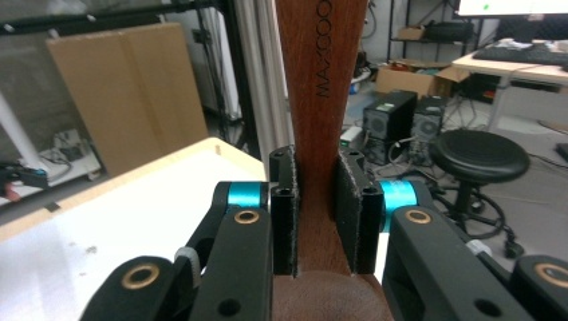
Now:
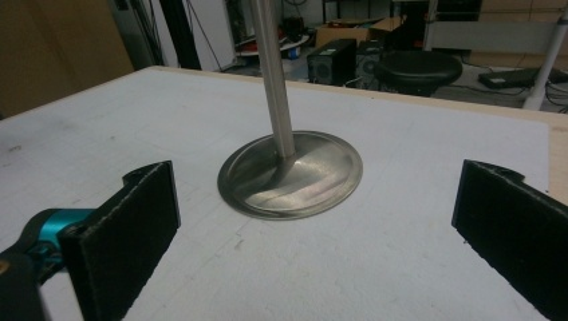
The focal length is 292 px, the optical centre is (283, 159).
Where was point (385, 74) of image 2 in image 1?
[439, 156]
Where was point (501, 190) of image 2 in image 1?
on the gripper
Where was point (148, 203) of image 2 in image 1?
on the gripper
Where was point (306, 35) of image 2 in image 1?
[367, 71]
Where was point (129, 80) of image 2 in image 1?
[189, 165]
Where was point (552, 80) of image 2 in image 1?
out of view
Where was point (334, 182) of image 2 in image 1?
out of view
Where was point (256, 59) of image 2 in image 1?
hidden
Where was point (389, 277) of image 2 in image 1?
out of view
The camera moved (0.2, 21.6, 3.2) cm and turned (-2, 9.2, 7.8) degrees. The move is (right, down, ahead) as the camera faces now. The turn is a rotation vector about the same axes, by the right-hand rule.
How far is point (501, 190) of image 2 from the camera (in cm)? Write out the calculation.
In image 1: it moves with the camera, so can't triangulate
Depth ≈ 7.2 cm
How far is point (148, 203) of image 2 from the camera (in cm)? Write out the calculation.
In image 1: it moves with the camera, so can't triangulate
Depth ≈ 7.6 cm
